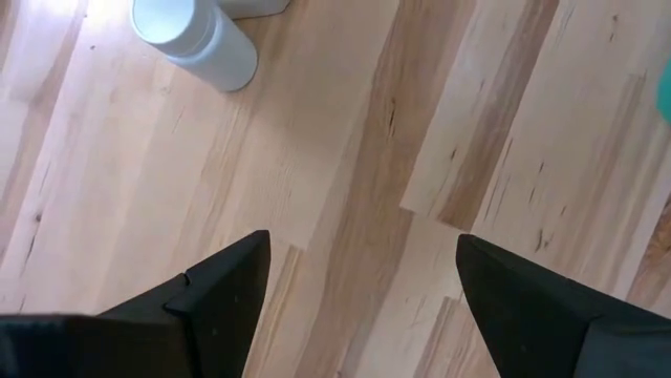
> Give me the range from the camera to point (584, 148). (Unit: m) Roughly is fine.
0.19
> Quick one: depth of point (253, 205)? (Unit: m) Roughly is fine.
0.23
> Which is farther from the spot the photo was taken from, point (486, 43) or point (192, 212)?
point (192, 212)
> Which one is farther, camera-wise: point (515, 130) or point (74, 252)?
point (74, 252)
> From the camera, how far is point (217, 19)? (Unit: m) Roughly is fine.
0.18
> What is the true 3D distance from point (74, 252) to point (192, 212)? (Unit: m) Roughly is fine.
0.10
